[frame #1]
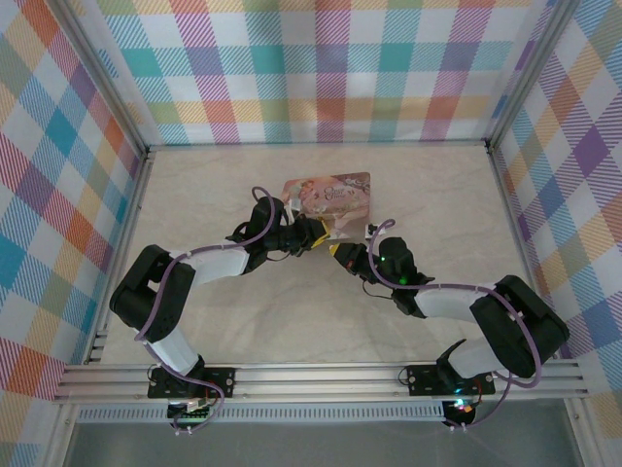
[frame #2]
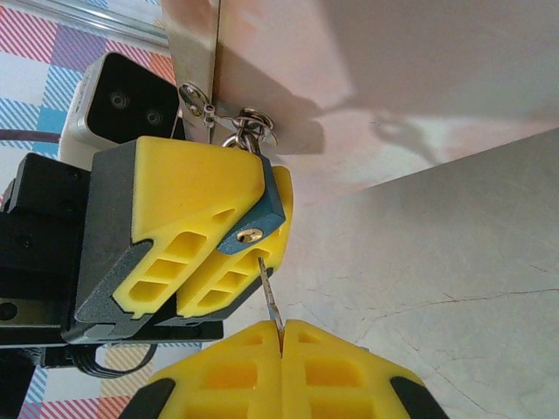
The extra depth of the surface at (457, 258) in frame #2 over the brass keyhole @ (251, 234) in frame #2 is 7.8 cm.
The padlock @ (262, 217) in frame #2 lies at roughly 9.7 cm from the camera.
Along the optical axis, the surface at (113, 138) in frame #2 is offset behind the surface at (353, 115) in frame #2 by 6.1 cm.
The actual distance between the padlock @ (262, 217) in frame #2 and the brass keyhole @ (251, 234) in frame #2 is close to 1.0 cm.
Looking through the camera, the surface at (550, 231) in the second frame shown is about 14.4 cm away.
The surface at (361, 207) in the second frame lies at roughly 26.4 cm from the camera.
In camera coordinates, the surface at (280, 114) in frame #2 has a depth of 10.6 cm.
